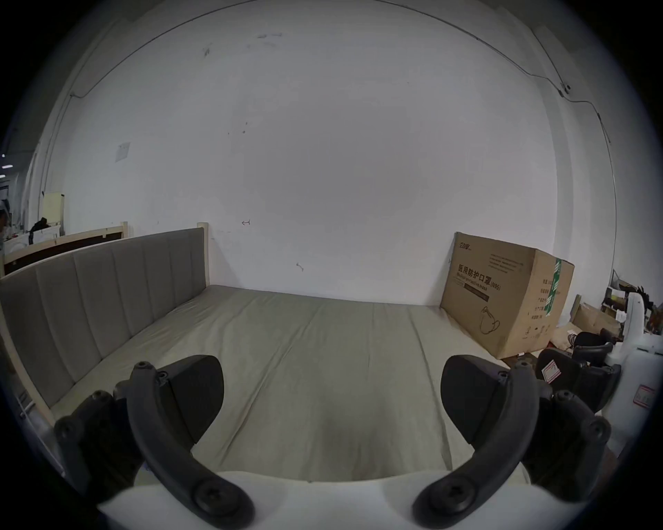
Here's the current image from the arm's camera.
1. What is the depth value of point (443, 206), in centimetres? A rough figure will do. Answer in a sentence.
In this image, the depth of point (443, 206) is roughly 102cm.
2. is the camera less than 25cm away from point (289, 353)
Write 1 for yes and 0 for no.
0
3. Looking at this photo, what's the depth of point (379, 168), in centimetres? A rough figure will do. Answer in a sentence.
The range from the camera to point (379, 168) is 97cm.
